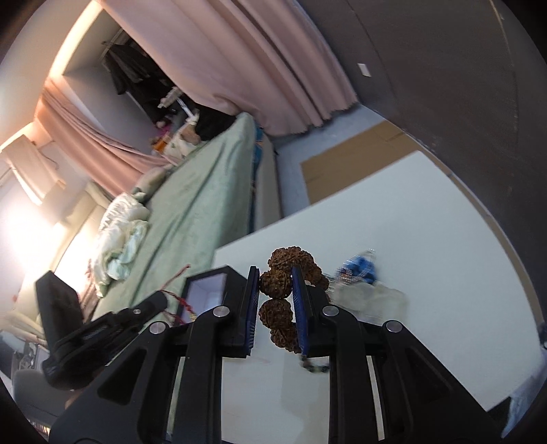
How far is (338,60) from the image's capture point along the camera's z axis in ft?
3.89

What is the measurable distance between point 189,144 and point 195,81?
0.62m

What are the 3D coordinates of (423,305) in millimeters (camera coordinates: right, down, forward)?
(150, 87, 159)

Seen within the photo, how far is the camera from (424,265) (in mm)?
183

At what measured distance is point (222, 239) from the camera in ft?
1.66

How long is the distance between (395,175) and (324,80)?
135.9cm

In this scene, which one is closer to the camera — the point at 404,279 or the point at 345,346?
the point at 345,346

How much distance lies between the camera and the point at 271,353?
0.731 feet

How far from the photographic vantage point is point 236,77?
4.179 feet

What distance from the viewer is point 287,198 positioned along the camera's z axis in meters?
1.22

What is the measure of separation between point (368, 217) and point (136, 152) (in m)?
2.07

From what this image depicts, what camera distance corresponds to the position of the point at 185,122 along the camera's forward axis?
1968 millimetres

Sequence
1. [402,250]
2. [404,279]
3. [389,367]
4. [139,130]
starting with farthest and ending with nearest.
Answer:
[139,130]
[402,250]
[404,279]
[389,367]

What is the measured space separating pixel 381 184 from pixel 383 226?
3.12 inches

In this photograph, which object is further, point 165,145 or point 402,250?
point 165,145

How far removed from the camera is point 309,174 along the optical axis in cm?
125.0

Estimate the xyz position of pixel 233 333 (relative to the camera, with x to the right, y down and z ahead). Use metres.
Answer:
(-0.016, 0.045, 0.073)

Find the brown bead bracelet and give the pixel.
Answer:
(279,283)
